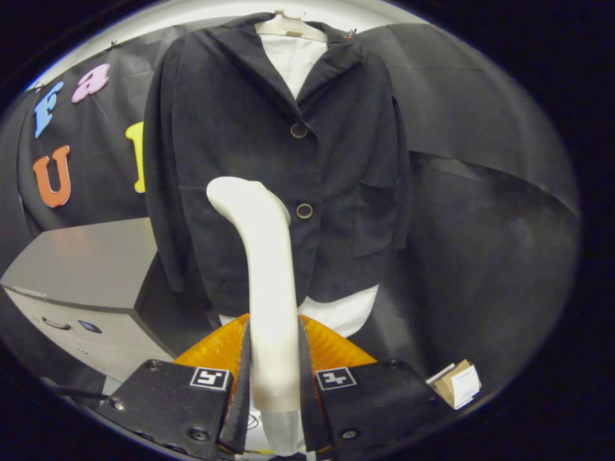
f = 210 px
Which one is more in the foreground, the surface at (345,196) or the garment steamer located at (266,288)? Answer: The garment steamer located at (266,288).
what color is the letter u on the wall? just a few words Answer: orange-red
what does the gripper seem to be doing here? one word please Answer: steaming
between the surface at (271,307) and the surface at (190,228) which is further from camera Answer: The surface at (190,228).
Report the depth value at the spot located at (375,218). Give it in inches. Answer: 13.6 inches.
Would you say the dark jacket located at (247,128) lies more than 20 inches from where the camera is? Yes or no? Answer: No.
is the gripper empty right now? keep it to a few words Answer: no, it's holding something white
